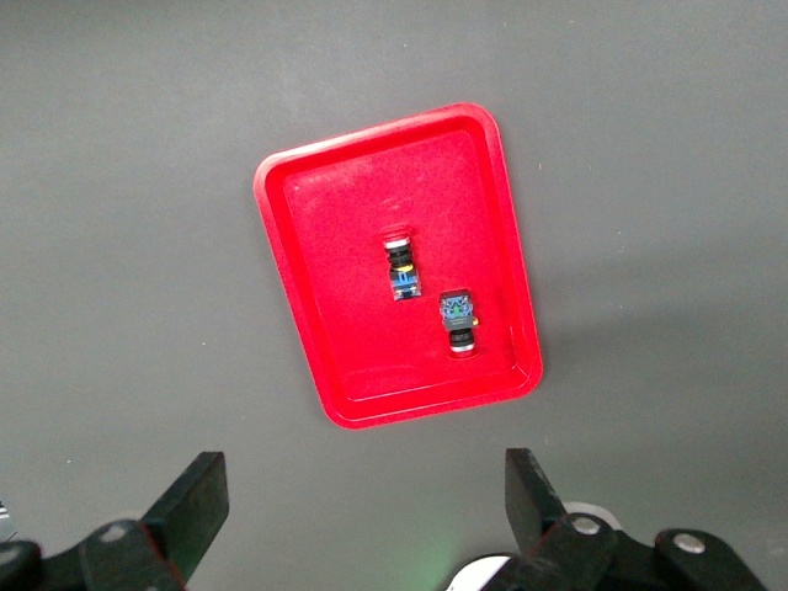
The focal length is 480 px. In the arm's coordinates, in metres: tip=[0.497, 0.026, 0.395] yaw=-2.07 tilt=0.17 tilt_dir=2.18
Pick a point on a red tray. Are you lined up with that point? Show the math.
Red tray: pixel (422, 175)
Going straight down, the gripper lands at: (413, 278)
Error right in the image ≈ 0.010 m
Error up in the image ≈ 0.108 m
Image right, in the arm's axes = (cos(yaw), sin(yaw)) = (cos(-2.07), sin(-2.07)) = (-0.479, -0.878)
Image up, in the arm's axes = (-sin(yaw), cos(yaw)) = (0.878, -0.479)
Move = error right · image right + error up · image up = 0.010 · (-0.479, -0.878) + 0.108 · (0.878, -0.479) = (0.090, -0.061) m
Target = tip + move = (0.497, 0.026) + (0.090, -0.061) = (0.587, -0.035) m
Length of the move = √(0.090² + (-0.061)²) = 0.109 m
Lined up (within 0.02 m)? 0.109 ≥ 0.02, so no
